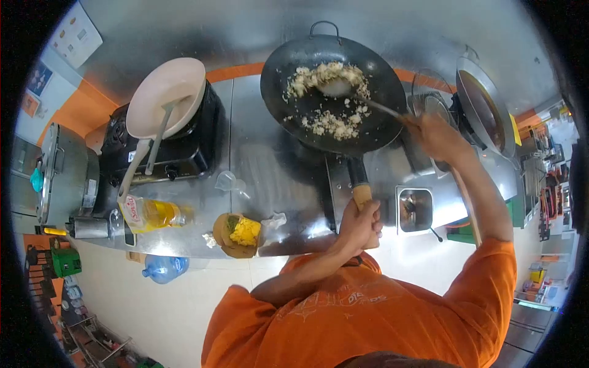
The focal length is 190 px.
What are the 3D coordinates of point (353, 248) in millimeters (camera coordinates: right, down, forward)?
(95, 107, 304)

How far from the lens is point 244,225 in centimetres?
56.8

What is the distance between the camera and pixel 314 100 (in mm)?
516

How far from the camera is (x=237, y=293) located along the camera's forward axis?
0.318 meters

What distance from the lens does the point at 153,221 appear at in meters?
0.423

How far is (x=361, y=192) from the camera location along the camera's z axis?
354mm

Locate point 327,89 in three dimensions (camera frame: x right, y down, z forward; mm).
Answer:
(89, -296, 521)

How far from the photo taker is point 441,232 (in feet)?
4.644

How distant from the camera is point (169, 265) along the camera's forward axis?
1.028m

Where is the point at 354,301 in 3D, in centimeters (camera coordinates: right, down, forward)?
(9.0, 18.7, 25.4)

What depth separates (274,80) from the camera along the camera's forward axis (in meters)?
0.444

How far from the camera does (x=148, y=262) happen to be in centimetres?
92.4
